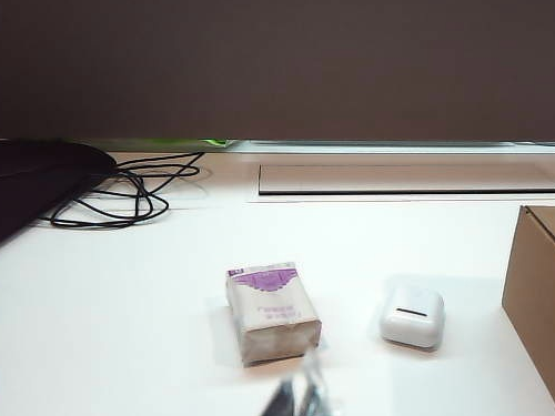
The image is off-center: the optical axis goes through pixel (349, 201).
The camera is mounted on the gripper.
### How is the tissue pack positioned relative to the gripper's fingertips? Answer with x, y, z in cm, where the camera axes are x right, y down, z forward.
(-4.1, 3.4, 23.1)

